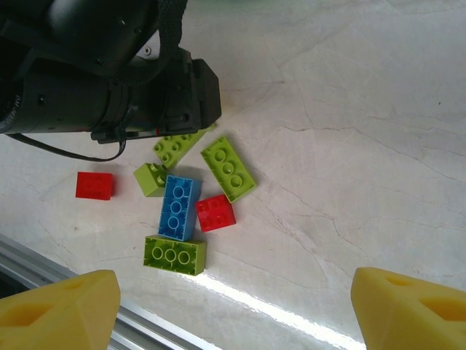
By how much, and which way, is the lime green lego at pixel x=165, y=254 off to the side of the gripper, in cm? Return JSON. Count right as positive.
Answer: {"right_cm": -6.9}
If the gripper moves 30 cm in the direction it points, is it still short of the lime green lego at pixel x=165, y=254, or not? Return JSON.
Answer: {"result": false}
